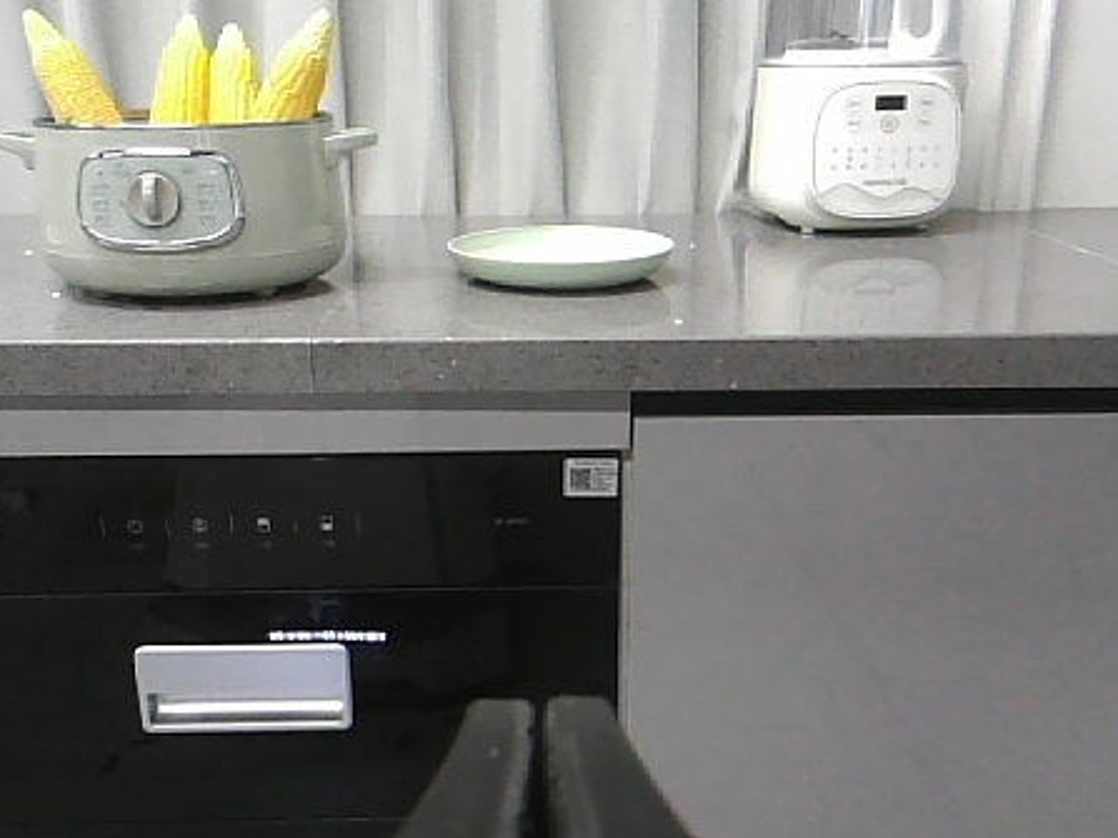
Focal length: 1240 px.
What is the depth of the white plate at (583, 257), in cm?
103.0
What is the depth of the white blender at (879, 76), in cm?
123.4
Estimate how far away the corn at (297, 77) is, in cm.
97.7
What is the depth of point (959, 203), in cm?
146.3
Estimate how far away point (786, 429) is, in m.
0.905
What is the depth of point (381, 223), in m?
1.407
